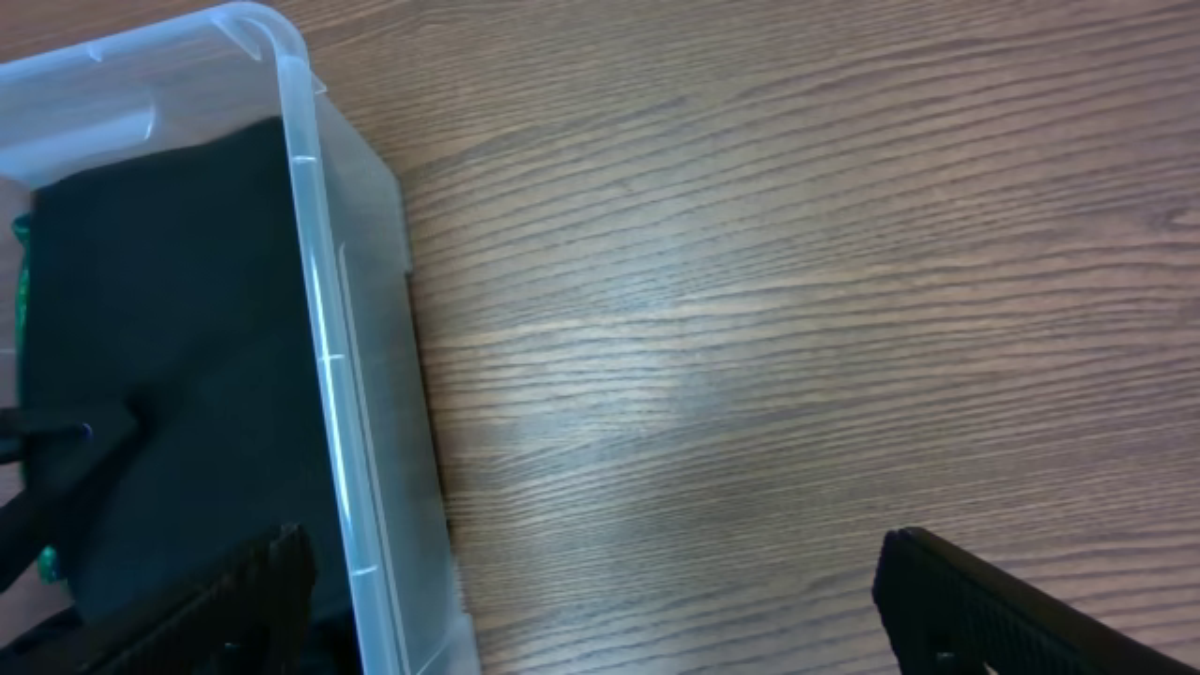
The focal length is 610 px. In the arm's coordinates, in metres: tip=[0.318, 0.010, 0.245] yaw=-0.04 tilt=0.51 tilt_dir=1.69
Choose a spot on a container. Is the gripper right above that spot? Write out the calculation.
Container: pixel (152, 90)
Spot straight below the gripper: (635, 429)
Offset right in the image ~ -0.221 m
Offset up in the image ~ 0.158 m
Image right, in the arm's axes = (cos(yaw), sin(yaw)) = (cos(-0.04), sin(-0.04)) = (0.999, -0.040)
Image up, in the arm's axes = (-sin(yaw), cos(yaw)) = (0.040, 0.999)
Move = offset right * image right + offset up * image up = -0.221 * (0.999, -0.040) + 0.158 * (0.040, 0.999) = (-0.214, 0.167) m
Target = tip + move = (0.318, 0.010) + (-0.214, 0.167) = (0.104, 0.177) m
Length of the move = sqrt((-0.214)**2 + 0.167**2) = 0.271 m
Lined up (within 0.02 m)? 0.271 >= 0.02, so no
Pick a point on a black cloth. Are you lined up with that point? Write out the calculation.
Black cloth: pixel (169, 330)
Spot straight below the gripper: (635, 429)
Offset right in the image ~ -0.247 m
Offset up in the image ~ 0.051 m
Image right, in the arm's axes = (cos(yaw), sin(yaw)) = (cos(-0.04), sin(-0.04)) = (0.999, -0.040)
Image up, in the arm's axes = (-sin(yaw), cos(yaw)) = (0.040, 0.999)
Move = offset right * image right + offset up * image up = -0.247 * (0.999, -0.040) + 0.051 * (0.040, 0.999) = (-0.245, 0.061) m
Target = tip + move = (0.318, 0.010) + (-0.245, 0.061) = (0.073, 0.071) m
Length of the move = sqrt((-0.245)**2 + 0.061**2) = 0.252 m
Lined up (within 0.02 m)? 0.252 >= 0.02, so no
